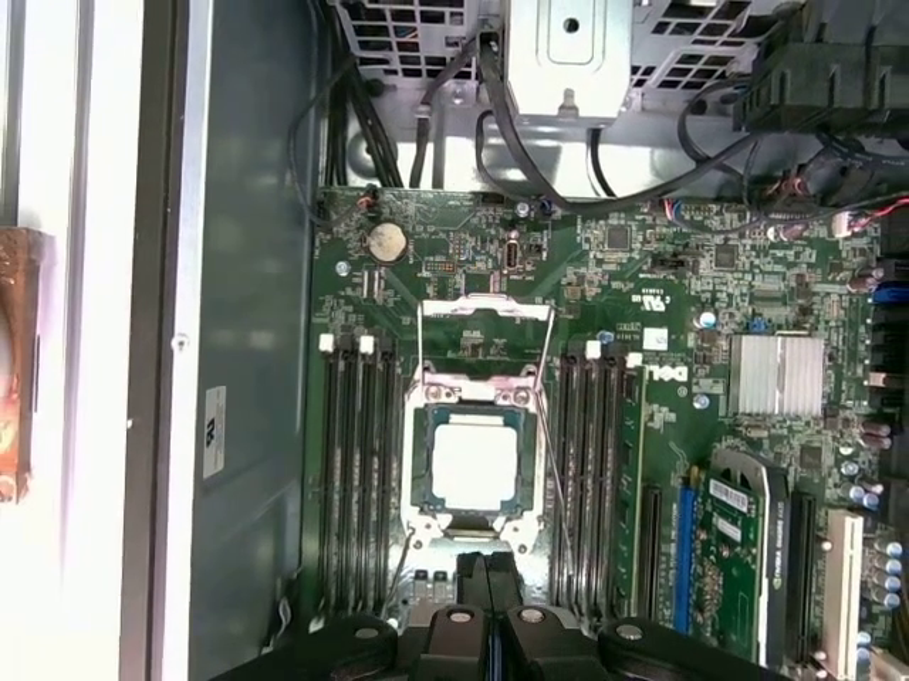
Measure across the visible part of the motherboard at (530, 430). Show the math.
Actual size ≈ 31.1 cm
Endpoints: (305, 420), (889, 446)
Apparent size = sqrt((889 - 305)^2 + (446 - 420)^2) = 585 px
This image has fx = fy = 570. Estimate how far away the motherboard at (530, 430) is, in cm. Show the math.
Distance from the camera = focal length * actual size / apparent size = 570 * 31.1 / 585 = 30.3 cm
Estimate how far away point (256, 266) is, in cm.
22.3
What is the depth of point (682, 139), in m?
0.290
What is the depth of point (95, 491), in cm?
32.6
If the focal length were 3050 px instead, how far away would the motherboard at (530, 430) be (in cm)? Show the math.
Distance from the camera = focal length * actual size / apparent size = 3050 * 31.1 / 585 = 162.1 cm
